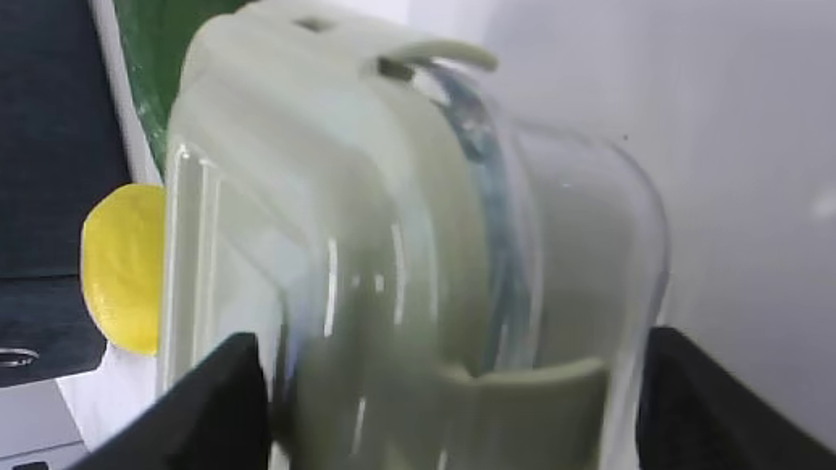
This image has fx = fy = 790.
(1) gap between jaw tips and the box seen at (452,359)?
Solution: 0.034 m
